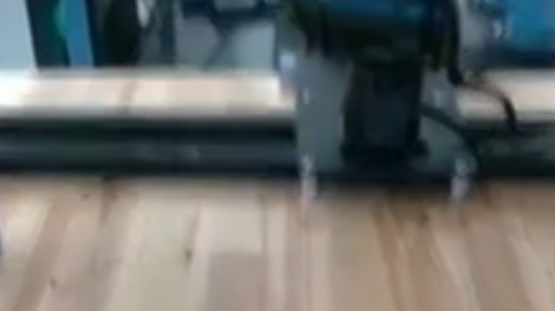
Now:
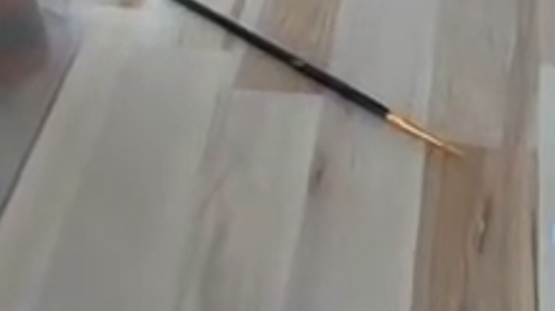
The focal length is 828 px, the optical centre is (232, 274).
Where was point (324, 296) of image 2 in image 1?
out of view
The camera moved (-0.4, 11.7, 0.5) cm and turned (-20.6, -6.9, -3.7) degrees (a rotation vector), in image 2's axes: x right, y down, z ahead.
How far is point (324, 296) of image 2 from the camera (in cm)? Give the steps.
In image 1: out of view, so can't triangulate
Estimated depth ≈ 29.6 cm
